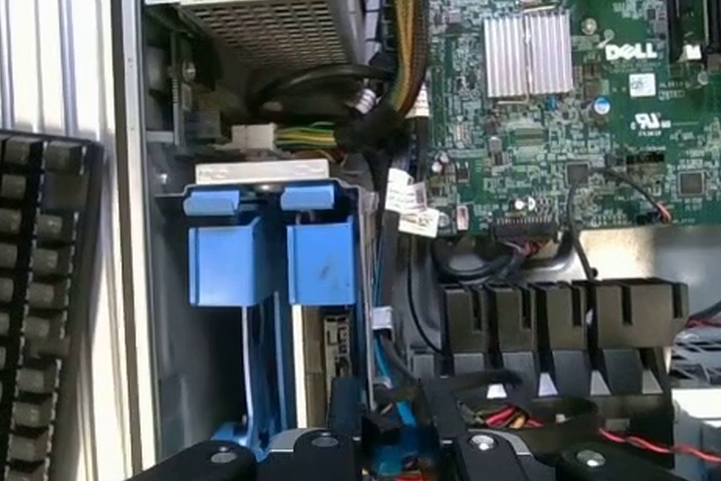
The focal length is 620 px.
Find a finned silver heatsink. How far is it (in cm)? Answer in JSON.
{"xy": [528, 46], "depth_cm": 32.2}
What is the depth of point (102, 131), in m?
0.376
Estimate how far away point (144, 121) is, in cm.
19.7
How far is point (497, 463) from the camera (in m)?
0.099
